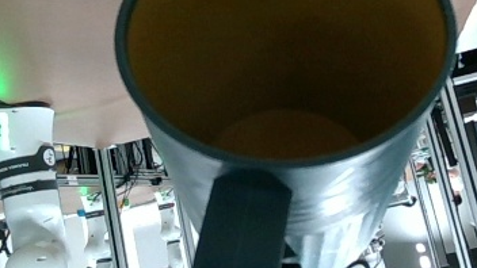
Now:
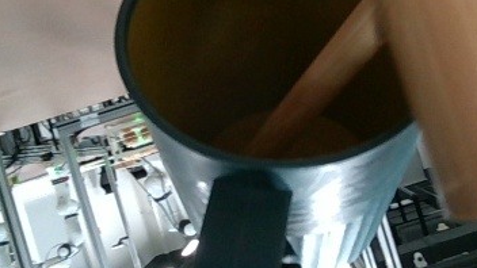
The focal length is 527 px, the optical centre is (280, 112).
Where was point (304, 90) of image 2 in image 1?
moved
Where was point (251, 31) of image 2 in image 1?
moved
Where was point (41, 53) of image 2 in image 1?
hidden
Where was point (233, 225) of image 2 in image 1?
on the gripper
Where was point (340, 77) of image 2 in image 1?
moved
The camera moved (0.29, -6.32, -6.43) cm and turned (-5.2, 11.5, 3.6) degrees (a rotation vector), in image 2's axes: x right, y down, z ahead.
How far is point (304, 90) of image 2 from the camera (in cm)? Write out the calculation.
Same point in image 1: it moved, so can't triangulate
Estimated depth: about 15.1 cm
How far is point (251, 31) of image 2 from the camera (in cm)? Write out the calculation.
Same point in image 1: it moved, so can't triangulate
Estimated depth: about 17.3 cm
